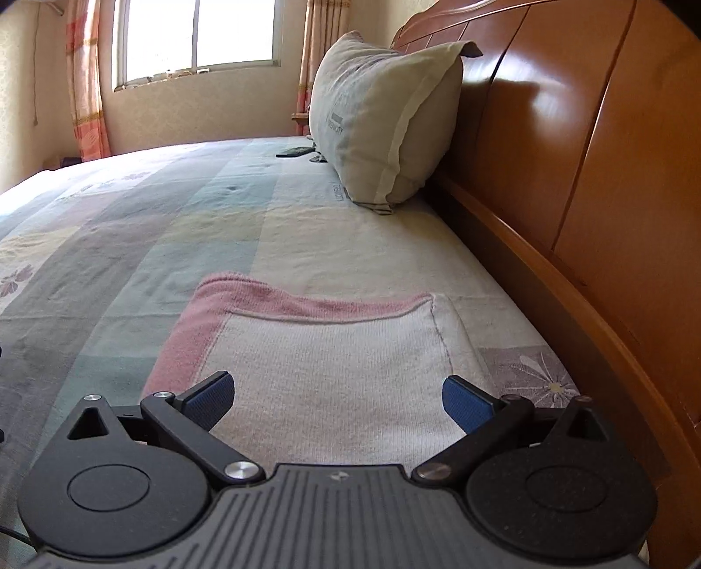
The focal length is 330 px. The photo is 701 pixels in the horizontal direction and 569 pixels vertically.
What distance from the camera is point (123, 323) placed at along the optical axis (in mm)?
299

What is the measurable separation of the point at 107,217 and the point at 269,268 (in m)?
0.446

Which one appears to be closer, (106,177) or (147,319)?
(147,319)

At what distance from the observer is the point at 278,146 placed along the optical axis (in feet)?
3.747

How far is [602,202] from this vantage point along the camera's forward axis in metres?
0.239

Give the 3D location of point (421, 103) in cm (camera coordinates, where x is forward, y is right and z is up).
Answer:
(49.6, 14.2, 34.8)

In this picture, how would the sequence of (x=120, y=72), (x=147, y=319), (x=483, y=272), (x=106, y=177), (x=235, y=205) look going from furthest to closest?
(x=120, y=72) → (x=106, y=177) → (x=235, y=205) → (x=483, y=272) → (x=147, y=319)

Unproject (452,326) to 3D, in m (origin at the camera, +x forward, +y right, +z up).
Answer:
(0.312, 0.110, -0.028)

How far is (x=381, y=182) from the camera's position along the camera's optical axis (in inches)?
22.76

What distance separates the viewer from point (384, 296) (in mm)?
358

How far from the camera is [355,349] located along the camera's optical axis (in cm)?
28.9

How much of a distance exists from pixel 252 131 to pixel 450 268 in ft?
7.836

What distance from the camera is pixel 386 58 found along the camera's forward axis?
21.07 inches

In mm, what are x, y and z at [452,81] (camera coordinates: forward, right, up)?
(468, 199, 389)

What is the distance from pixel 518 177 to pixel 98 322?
55.6 centimetres

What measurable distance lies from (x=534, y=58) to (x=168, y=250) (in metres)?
0.614

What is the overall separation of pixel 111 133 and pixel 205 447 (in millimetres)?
3089

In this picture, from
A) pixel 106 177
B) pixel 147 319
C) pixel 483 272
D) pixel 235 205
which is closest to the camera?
pixel 147 319

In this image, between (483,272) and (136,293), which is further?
(483,272)

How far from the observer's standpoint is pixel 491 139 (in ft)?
1.433

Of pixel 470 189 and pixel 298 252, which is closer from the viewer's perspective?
pixel 298 252

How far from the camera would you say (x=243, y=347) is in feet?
0.927

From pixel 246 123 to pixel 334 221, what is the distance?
7.276ft
